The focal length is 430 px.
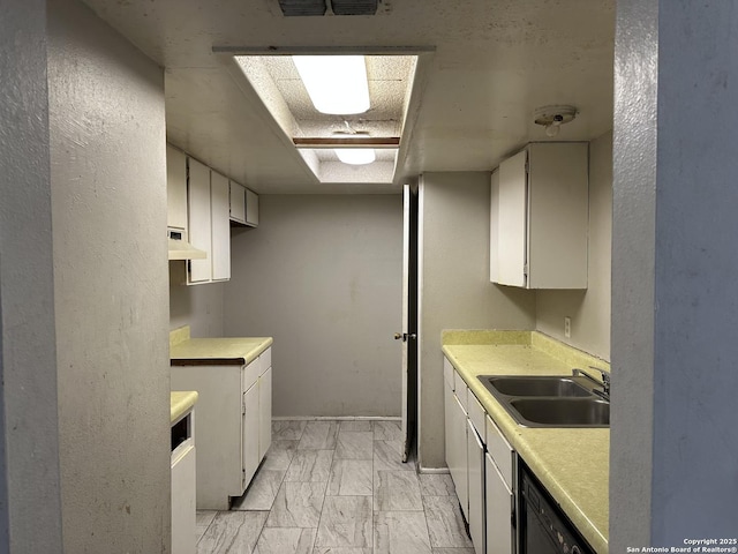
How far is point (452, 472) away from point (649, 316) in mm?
2432

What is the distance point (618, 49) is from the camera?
29.0 inches

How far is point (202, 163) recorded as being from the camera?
110 inches

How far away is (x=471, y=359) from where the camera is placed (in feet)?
8.61

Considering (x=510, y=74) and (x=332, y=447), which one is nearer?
(x=510, y=74)

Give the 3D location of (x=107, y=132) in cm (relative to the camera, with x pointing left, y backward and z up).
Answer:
(69, -115, 38)

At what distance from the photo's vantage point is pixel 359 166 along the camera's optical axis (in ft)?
11.7

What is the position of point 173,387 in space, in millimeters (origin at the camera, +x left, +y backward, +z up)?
(1188, -2633, -669)

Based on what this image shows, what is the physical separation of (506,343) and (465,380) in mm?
932

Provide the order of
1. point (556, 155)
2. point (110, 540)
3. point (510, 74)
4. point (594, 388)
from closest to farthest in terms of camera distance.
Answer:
1. point (110, 540)
2. point (510, 74)
3. point (594, 388)
4. point (556, 155)

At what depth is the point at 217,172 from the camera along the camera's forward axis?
307 centimetres

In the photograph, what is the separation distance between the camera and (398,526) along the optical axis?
97.7 inches

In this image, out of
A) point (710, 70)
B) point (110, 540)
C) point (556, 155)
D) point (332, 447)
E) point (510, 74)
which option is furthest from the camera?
point (332, 447)

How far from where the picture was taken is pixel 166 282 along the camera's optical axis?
1.47 m

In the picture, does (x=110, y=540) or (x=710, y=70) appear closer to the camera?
(x=710, y=70)

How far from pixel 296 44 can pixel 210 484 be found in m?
2.51

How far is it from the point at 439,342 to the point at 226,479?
1645mm

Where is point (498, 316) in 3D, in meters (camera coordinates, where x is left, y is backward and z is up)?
(-0.92, -3.09, -0.28)

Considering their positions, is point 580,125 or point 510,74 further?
point 580,125

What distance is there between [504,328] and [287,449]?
1988 mm

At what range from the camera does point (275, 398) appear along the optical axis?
13.8 feet

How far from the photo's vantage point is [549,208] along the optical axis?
94.7 inches

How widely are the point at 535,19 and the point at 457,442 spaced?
7.21 feet
